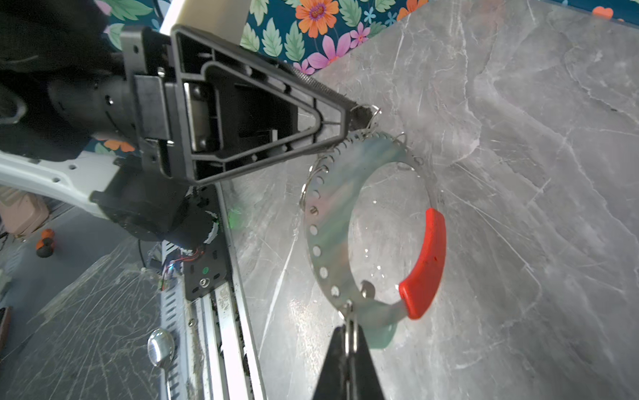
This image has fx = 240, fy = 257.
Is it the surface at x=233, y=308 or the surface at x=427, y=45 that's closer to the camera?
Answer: The surface at x=233, y=308.
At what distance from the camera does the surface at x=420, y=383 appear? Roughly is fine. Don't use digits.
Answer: Two hundred thirty-three millimetres.
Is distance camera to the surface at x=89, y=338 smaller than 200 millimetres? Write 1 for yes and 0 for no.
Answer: 0
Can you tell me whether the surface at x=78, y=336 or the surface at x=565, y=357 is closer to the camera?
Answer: The surface at x=565, y=357.
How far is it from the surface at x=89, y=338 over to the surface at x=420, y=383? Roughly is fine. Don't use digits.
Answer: Four hundred seventy-nine millimetres.
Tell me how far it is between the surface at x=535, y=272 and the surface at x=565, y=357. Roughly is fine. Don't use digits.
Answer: Seventy-three millimetres.
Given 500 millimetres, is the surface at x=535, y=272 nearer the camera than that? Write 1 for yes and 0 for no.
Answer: 1
